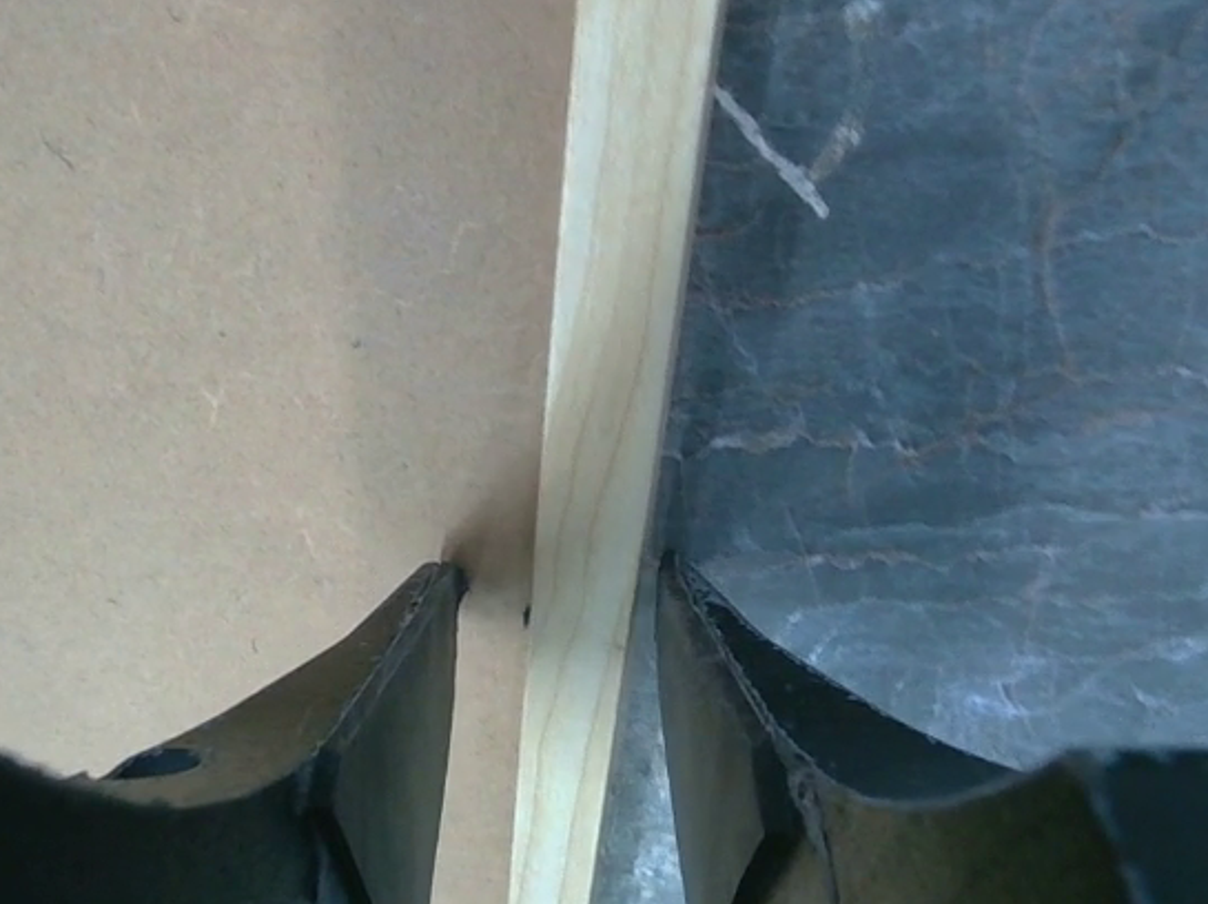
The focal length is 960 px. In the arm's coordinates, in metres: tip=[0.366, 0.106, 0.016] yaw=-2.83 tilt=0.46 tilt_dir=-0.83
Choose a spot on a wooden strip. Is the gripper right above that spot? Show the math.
Wooden strip: at (612, 437)
Going straight down, the gripper lands at: (554, 580)
Offset right in the picture ≈ 0.010 m
Offset up in the picture ≈ 0.026 m
Picture right, in the arm's axes = (cos(yaw), sin(yaw)) = (cos(-2.83), sin(-2.83)) = (-0.952, -0.307)
Picture up, in the arm's axes = (-sin(yaw), cos(yaw)) = (0.307, -0.952)
Move = offset right · picture right + offset up · picture up = 0.010 · (-0.952, -0.307) + 0.026 · (0.307, -0.952) = (-0.002, -0.028) m
Target = tip + move = (0.366, 0.106) + (-0.002, -0.028) = (0.364, 0.078) m
Distance to move = √((-0.002)² + (-0.028)²) = 0.028 m
Lined up (within 0.02 m)? 0.028 ≥ 0.02, so no
